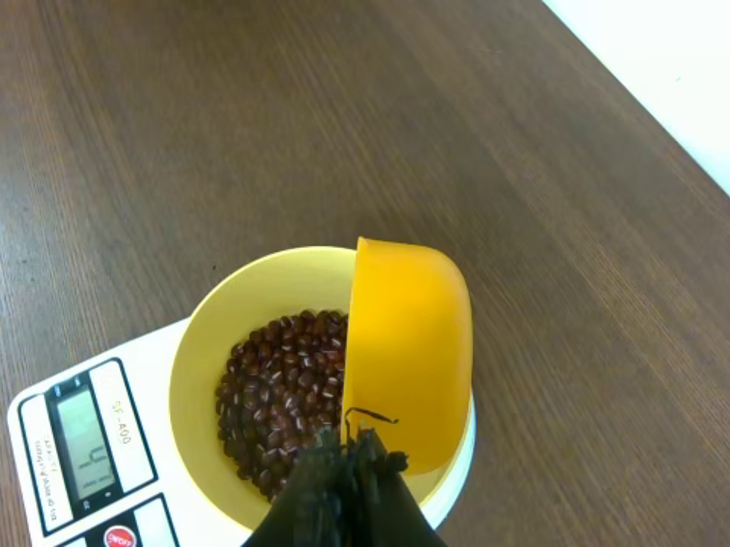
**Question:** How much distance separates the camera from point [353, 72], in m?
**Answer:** 0.398

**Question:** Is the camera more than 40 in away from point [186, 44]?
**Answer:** No

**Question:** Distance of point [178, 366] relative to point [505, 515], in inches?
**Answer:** 7.2

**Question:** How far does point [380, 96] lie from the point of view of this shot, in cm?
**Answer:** 38.8

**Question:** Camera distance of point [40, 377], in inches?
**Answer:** 10.5

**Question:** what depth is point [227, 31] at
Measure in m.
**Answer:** 0.408

